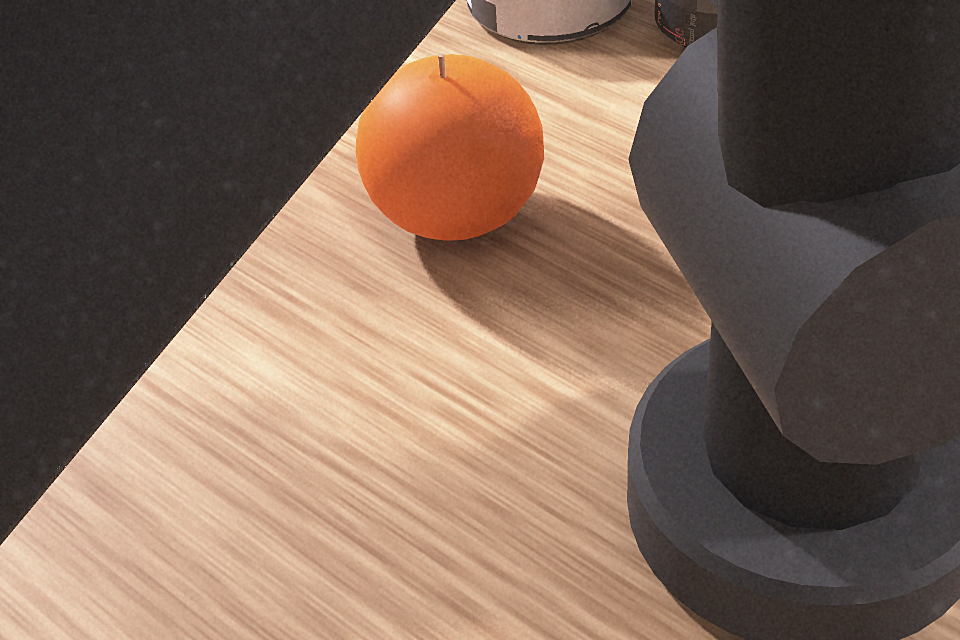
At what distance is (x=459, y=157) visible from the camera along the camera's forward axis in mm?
564

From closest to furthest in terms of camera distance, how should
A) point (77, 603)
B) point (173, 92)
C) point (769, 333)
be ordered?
point (173, 92) → point (769, 333) → point (77, 603)

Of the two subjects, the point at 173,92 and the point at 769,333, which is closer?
the point at 173,92

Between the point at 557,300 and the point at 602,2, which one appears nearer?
the point at 557,300

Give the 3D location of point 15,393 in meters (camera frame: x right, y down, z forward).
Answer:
(-0.066, 0.010, 0.206)

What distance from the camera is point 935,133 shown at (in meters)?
0.346

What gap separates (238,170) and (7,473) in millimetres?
56

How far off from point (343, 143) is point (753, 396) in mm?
298

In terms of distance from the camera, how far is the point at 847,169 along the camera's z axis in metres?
0.353

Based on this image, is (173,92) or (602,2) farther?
(602,2)

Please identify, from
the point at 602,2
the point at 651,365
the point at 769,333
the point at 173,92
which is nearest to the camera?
the point at 173,92

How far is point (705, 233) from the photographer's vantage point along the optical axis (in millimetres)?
396

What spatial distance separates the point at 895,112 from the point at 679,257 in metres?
0.098

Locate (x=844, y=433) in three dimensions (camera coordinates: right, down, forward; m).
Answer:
(0.099, 0.031, 0.392)

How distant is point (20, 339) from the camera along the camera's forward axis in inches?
7.97

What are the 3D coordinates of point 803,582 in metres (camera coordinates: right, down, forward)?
(0.099, 0.080, 0.442)

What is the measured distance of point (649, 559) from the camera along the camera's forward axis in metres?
0.484

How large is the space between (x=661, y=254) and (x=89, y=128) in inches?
16.69

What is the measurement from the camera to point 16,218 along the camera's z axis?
0.196m

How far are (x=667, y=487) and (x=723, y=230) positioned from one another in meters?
0.115

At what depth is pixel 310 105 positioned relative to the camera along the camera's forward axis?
0.702 feet

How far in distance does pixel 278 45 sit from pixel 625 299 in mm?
390

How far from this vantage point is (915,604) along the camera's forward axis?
44.9 cm
